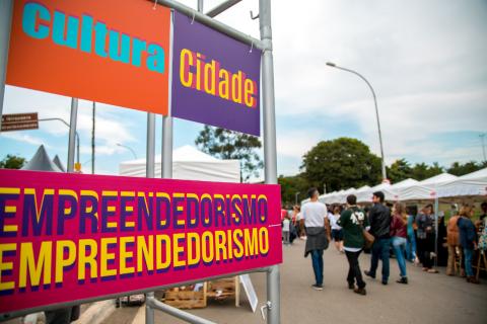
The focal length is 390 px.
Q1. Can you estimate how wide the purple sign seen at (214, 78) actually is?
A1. 0.82 meters

